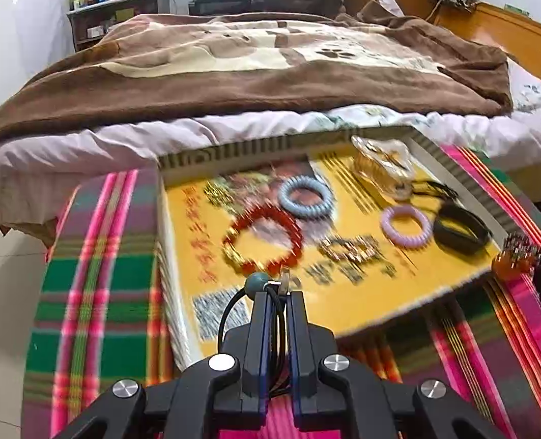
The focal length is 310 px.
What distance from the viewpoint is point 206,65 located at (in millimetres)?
774

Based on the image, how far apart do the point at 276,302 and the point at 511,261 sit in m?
0.130

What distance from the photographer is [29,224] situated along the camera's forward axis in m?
0.505

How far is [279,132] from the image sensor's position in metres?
0.534

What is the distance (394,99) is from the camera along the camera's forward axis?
0.695m

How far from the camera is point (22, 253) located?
0.872 metres

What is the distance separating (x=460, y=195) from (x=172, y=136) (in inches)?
17.88

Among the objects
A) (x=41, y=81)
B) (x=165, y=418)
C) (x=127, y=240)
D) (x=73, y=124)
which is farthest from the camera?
(x=41, y=81)

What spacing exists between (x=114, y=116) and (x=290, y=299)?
0.551 metres

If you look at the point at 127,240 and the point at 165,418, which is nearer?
the point at 165,418

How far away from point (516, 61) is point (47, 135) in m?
1.920

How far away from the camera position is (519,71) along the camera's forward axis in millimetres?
902

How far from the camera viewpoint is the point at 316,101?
1.981 feet

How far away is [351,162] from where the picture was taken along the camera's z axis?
0.365 meters

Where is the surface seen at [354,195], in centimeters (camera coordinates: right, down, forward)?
(8.7, -2.5, 31.7)

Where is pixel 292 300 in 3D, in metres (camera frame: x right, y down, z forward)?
(0.008, 0.030, 0.112)

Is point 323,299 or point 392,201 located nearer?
point 323,299

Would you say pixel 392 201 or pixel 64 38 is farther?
pixel 64 38

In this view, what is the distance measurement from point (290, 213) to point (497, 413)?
9.98 inches

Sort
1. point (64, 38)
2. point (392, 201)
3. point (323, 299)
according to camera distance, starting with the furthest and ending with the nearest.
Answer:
point (64, 38) > point (392, 201) > point (323, 299)

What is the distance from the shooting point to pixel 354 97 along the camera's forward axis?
0.637 meters

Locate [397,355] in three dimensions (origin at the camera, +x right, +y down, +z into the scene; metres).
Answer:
(0.090, 0.098, 0.197)

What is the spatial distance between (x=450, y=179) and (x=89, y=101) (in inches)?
26.41
